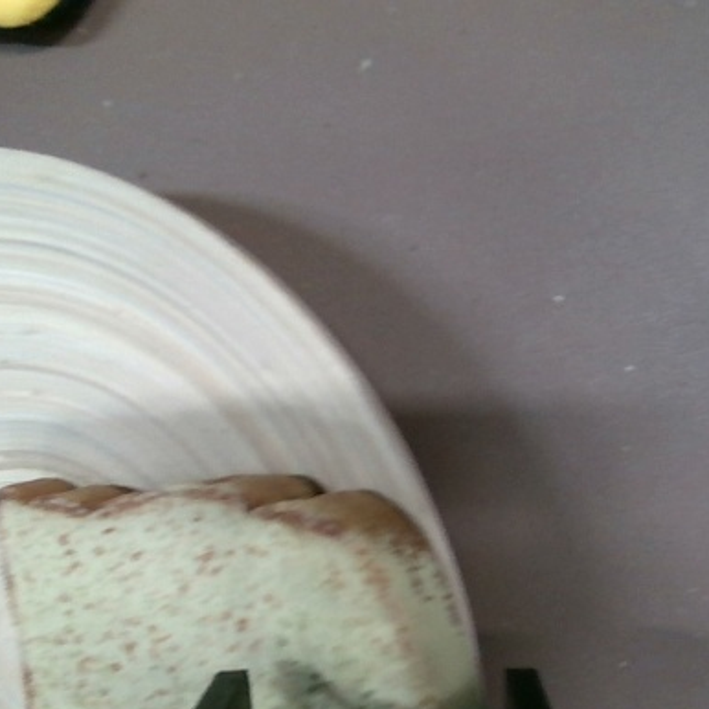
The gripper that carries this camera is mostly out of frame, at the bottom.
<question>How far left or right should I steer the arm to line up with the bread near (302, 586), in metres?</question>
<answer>0.015 metres left, roughly.</answer>
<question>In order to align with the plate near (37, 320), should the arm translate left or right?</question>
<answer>Left, I think.</answer>
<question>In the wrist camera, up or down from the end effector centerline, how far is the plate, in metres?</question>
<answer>Estimate: 0.089 metres up.</answer>
